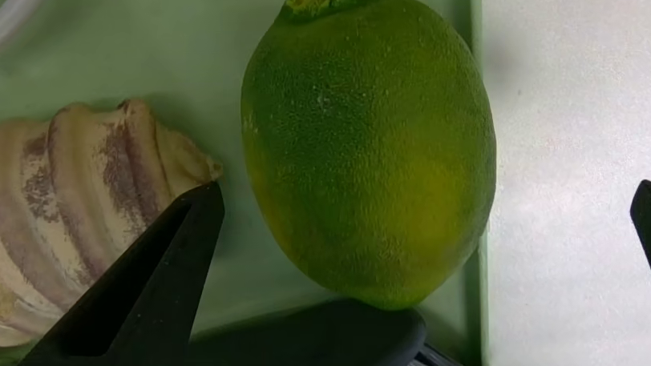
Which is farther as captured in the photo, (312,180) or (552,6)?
(552,6)

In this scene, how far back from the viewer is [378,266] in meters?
0.124

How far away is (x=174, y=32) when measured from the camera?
0.547 feet

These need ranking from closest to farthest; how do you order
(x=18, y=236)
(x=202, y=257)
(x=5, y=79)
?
(x=202, y=257) → (x=18, y=236) → (x=5, y=79)

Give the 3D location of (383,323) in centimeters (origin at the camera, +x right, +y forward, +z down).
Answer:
(1.9, 16.6, 4.6)

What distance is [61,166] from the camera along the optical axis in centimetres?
14.5

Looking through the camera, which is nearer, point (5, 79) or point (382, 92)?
point (382, 92)

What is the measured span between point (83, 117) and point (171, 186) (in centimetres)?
3.1

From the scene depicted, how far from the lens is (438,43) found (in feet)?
0.382

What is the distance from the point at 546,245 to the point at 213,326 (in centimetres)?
13.1

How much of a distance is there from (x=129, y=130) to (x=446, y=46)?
0.089 meters

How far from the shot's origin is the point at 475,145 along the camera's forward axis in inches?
4.69

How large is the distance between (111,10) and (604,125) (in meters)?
0.159

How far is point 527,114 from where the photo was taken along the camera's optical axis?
0.167 m

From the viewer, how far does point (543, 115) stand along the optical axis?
167 millimetres

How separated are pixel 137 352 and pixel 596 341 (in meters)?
0.186

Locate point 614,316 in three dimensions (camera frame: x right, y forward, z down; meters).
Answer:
(0.115, 0.193, 0.053)

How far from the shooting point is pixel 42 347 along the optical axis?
75mm

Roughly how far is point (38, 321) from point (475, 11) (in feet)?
0.532

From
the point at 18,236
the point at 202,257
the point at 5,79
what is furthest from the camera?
the point at 5,79

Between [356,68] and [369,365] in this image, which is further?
[369,365]

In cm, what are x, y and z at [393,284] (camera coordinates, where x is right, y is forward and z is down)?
(1.7, 12.9, 2.6)

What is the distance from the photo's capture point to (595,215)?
178 millimetres
